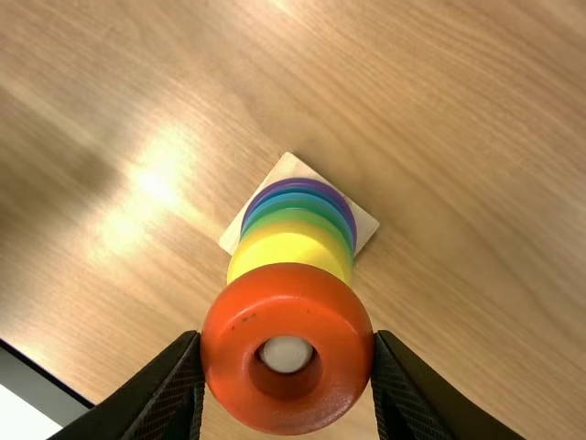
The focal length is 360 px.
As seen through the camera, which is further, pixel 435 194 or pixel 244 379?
pixel 435 194

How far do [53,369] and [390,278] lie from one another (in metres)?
0.287

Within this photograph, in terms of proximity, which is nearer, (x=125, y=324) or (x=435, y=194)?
(x=435, y=194)

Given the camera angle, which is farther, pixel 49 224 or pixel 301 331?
pixel 49 224

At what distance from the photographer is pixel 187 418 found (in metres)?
0.081

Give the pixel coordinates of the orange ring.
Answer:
[288,409]

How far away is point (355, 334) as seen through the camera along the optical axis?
87mm

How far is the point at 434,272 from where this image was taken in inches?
10.73

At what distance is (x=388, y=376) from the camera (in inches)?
3.09

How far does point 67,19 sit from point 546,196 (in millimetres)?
379

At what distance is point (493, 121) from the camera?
257mm

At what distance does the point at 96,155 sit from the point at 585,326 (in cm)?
40.1

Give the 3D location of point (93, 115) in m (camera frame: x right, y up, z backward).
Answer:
(-0.147, 0.081, -0.267)

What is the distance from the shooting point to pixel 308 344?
94 mm

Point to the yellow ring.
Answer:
(288,250)

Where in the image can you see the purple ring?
[298, 183]

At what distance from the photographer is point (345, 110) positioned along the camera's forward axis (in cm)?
26.0

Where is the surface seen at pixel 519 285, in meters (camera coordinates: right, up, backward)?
(0.179, -0.049, -0.271)

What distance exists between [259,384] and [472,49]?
27.0 cm

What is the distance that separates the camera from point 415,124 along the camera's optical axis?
0.260 metres
